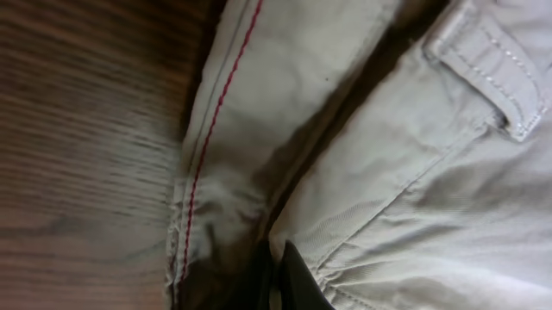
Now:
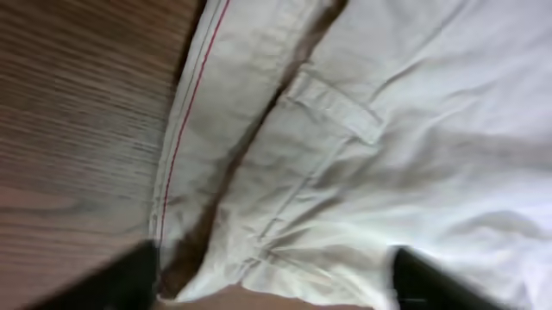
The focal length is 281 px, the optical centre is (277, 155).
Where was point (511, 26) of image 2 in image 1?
out of view
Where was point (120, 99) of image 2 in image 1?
[111, 66]
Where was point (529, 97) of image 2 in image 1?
out of view
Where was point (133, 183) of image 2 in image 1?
[134, 196]
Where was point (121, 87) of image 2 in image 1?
[111, 45]
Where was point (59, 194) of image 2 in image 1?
[28, 208]
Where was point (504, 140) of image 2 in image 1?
out of view
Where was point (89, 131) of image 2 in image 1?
[64, 117]
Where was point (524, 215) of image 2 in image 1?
out of view
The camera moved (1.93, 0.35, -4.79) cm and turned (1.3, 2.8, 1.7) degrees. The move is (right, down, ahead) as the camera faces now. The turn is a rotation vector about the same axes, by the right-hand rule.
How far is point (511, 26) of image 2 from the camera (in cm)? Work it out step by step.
In image 1: out of view, so can't triangulate
Depth ~ 12.2 cm
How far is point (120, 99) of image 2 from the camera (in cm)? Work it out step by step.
In image 1: (111, 66)
Lens distortion: small
With the camera's turn undone = (111, 66) rotated by (-1.3, -2.8, -1.7) degrees = (91, 76)
Parallax in x = 91 - 120 = -29 px
Pixels from centre = 91 - 277 = -186 px
Depth = (focal length * move right - pixels from centre * move ahead) / parallax = (281 * 1.93 - (-186) * (-4.79)) / (-29) = (542.33 - 890.94) / (-29) = -348.61 / (-29) = 12.0 cm
